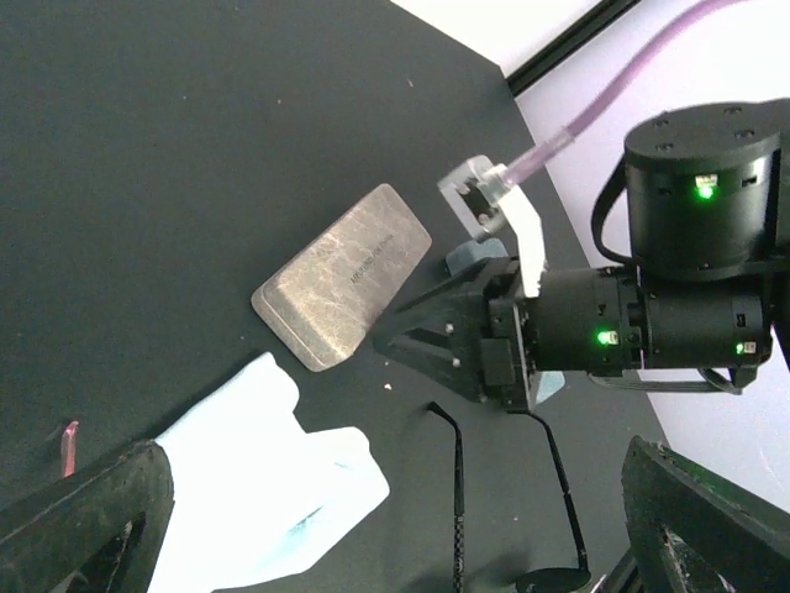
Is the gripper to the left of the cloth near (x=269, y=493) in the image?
No

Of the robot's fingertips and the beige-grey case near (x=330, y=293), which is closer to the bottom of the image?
The robot's fingertips are closer to the bottom edge than the beige-grey case near (x=330, y=293).

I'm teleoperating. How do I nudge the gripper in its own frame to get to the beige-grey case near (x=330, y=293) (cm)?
It's 4.4 cm to the left, 5.5 cm down and 20.1 cm forward.

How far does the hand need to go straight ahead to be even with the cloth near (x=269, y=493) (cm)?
Looks like 11.2 cm.

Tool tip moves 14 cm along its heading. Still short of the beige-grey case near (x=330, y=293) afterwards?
Yes

